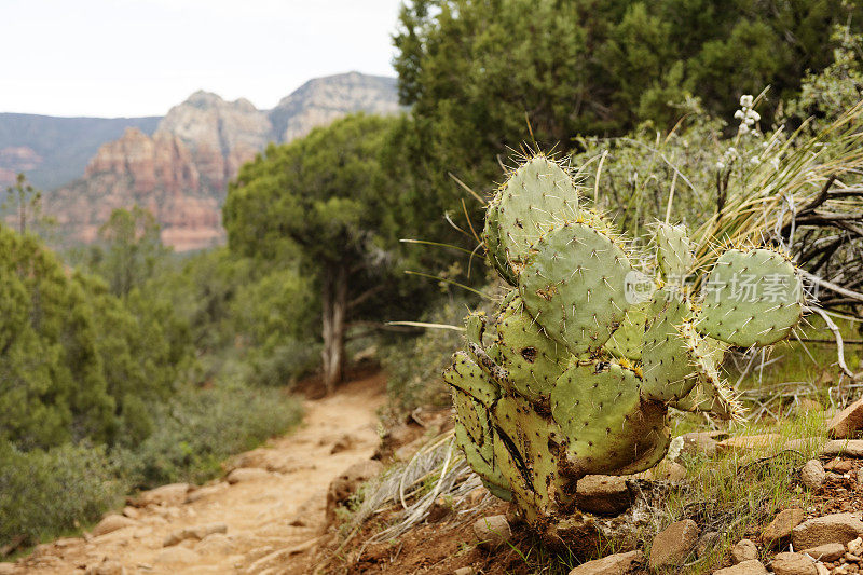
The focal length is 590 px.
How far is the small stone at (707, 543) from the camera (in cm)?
167.0
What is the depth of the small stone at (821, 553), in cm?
143.1
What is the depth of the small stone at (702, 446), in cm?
223.2
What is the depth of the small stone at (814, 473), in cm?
173.2
